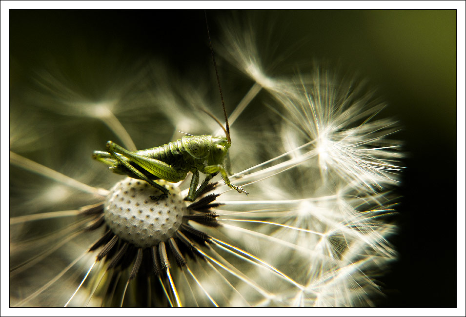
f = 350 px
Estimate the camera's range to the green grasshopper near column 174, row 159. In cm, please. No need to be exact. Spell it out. three centimetres
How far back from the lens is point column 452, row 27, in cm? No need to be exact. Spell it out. four centimetres
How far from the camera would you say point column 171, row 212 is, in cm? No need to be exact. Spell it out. three centimetres
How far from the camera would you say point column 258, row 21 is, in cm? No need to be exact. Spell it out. four centimetres
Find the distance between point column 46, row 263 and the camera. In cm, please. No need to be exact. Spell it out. four centimetres
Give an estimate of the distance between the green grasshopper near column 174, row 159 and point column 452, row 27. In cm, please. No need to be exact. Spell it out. three centimetres
